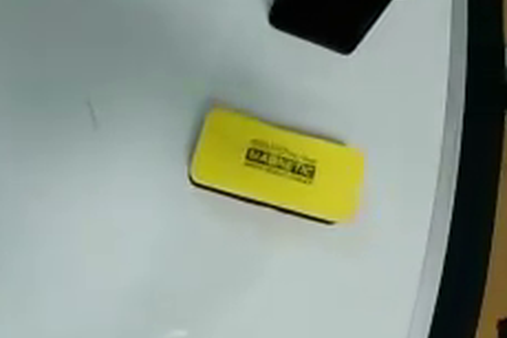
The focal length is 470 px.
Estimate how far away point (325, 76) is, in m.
0.35
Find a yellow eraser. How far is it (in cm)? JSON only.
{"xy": [250, 157], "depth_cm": 29.2}
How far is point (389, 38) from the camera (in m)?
0.36
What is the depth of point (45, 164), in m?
0.30
